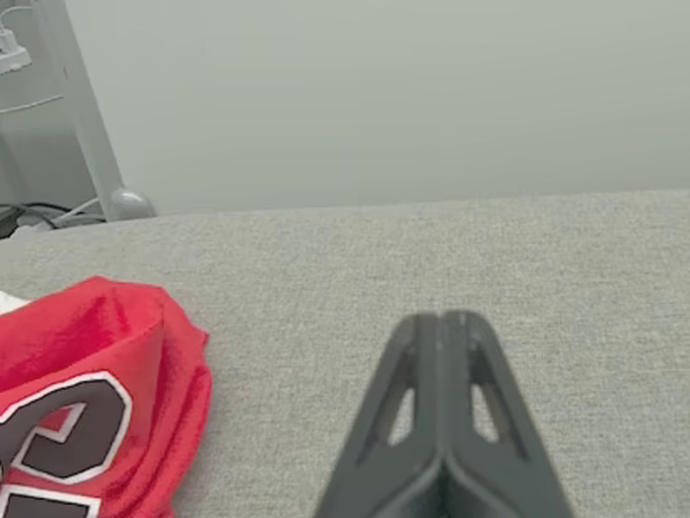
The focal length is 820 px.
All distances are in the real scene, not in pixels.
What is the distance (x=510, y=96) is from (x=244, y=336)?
0.373m

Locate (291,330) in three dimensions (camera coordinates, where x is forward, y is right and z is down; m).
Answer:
(0.367, -0.024, 0.032)

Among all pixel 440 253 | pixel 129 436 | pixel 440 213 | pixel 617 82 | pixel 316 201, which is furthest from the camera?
pixel 316 201

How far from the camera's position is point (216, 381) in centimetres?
34.5

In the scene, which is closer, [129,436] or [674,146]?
[129,436]

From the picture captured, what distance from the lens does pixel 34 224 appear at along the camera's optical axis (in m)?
1.203

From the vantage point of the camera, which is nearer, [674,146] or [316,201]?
[674,146]

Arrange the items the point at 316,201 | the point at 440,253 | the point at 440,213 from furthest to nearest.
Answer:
the point at 316,201 → the point at 440,213 → the point at 440,253

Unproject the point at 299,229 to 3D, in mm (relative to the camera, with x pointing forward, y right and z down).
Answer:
(457, -25, -16)

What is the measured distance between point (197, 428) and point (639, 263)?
0.707 ft

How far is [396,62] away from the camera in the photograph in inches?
25.62

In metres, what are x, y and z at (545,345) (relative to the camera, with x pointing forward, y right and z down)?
(0.333, 0.083, 0.036)

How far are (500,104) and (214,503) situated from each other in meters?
0.458

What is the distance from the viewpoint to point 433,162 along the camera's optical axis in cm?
69.8

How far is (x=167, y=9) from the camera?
2.168ft

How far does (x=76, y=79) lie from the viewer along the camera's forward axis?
0.714 m

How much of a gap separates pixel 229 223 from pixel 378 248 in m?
0.103

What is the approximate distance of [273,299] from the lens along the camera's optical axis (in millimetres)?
391

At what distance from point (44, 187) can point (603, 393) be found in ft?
4.005

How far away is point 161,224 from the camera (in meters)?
0.499

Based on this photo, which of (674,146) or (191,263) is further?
(674,146)

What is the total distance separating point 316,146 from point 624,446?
0.476 m

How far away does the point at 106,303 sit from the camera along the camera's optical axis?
298 mm
